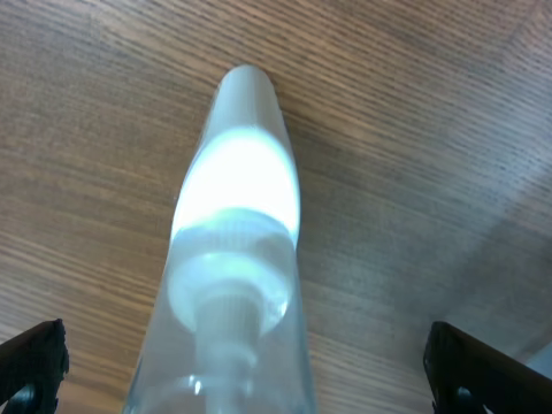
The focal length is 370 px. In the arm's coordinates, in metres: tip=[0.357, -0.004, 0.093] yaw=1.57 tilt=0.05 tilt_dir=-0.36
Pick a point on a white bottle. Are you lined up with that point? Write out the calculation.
White bottle: at (228, 239)
Going straight down, the gripper lands at: (252, 172)
Error right in the picture ≈ -0.003 m
Error up in the picture ≈ 0.033 m (measured parallel to the ground, though from here the point appears below the landing spot)
Picture right, in the arm's axes = (cos(yaw), sin(yaw)) = (cos(1.57), sin(1.57)) = (0.001, 1.000)
Picture up, in the arm's axes = (-sin(yaw), cos(yaw)) = (-1.000, 0.001)
Move = error right · picture right + error up · picture up = -0.003 · (0.001, 1.000) + 0.033 · (-1.000, 0.001) = (-0.033, -0.003) m
Goal = tip + move = (0.357, -0.004) + (-0.033, -0.003) = (0.324, -0.007) m
Distance to move = √((-0.033)² + (-0.003)²) = 0.033 m
Lined up (within 0.02 m)? 0.033 ≥ 0.02, so no
